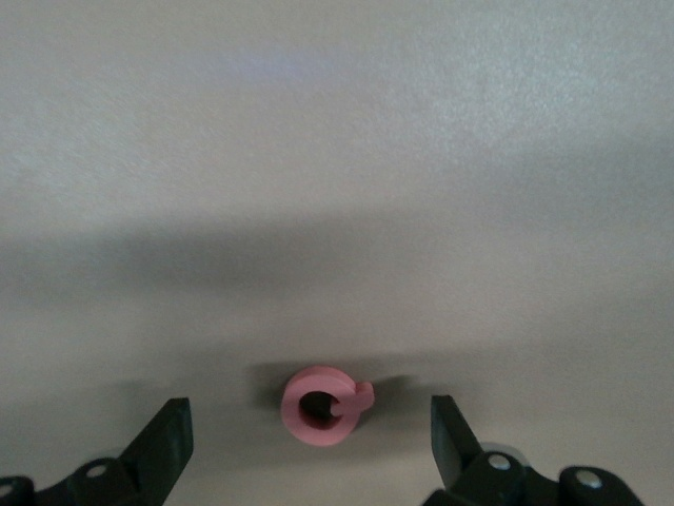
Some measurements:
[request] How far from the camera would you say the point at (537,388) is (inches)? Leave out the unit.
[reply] 6.5
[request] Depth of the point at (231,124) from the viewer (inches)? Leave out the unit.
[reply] 6.0
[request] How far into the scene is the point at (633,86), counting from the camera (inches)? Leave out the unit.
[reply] 5.6
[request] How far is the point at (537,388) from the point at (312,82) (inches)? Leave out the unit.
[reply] 5.9
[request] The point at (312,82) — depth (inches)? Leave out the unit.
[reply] 5.8
